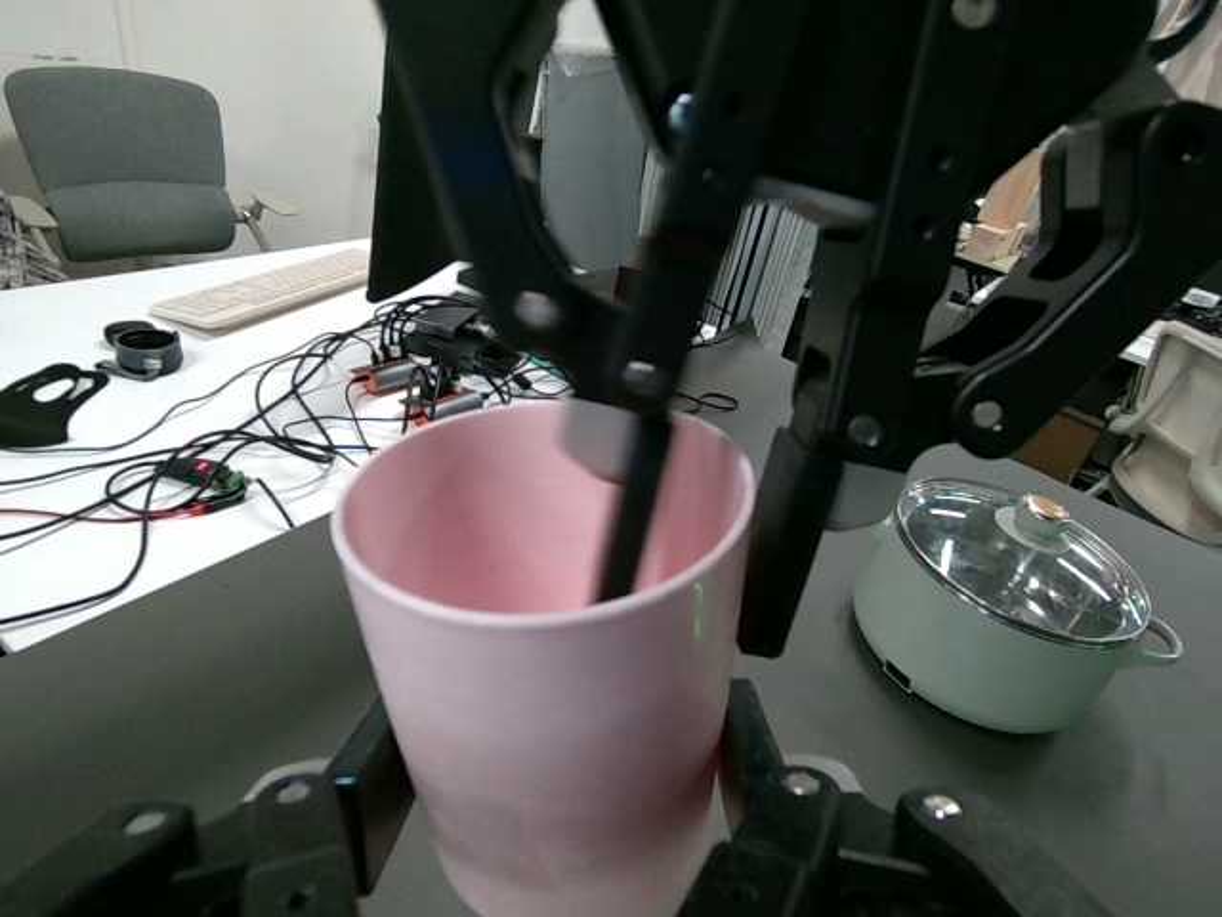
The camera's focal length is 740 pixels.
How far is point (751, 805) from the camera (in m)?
0.109
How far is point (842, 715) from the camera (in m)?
0.675
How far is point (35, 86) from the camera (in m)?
1.620
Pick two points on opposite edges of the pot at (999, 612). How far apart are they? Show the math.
Actual size ≈ 22.7 cm
Edge pixels: (935, 704), (1081, 525)
Size in pixels = √((1081 − 935)² + (704 − 525)²) = 231 px
